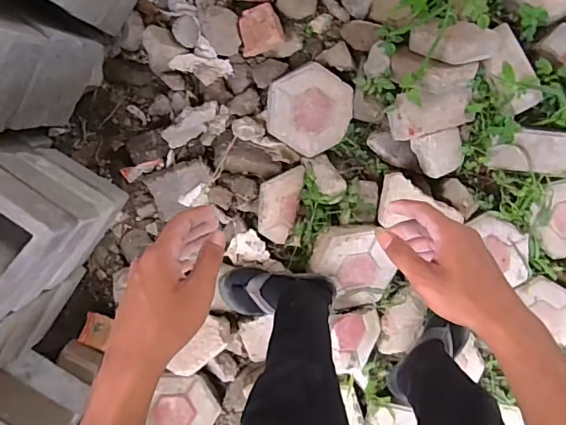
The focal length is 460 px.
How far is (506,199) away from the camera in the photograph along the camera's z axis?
1.113 metres

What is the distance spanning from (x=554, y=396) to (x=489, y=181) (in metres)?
0.885

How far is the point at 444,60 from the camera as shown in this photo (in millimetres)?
974

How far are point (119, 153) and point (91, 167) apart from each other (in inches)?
3.12

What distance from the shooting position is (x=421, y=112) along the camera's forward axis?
1036mm

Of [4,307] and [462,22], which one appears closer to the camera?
[4,307]

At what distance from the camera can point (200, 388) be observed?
113.3 cm

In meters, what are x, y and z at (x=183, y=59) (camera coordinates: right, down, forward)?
(-0.233, -0.364, 1.079)

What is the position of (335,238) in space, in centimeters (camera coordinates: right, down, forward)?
(12.6, 5.7, 108.0)

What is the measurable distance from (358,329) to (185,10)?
851mm

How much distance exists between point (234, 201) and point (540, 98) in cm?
78.9

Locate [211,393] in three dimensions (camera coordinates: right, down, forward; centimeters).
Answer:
(-16.6, 42.5, 114.9)

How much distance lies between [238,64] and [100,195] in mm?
425

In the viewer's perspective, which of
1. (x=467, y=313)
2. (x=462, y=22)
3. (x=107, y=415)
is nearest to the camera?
(x=107, y=415)

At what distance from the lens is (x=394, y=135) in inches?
42.56

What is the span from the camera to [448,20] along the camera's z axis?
949mm

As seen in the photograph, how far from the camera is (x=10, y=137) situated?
38.62 inches

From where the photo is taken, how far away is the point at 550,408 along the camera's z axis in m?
0.328

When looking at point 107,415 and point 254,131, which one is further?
point 254,131

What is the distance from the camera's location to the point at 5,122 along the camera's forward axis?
0.876 m

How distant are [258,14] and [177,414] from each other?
957 millimetres

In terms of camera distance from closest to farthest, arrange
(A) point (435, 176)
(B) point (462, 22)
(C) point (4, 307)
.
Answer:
1. (C) point (4, 307)
2. (B) point (462, 22)
3. (A) point (435, 176)
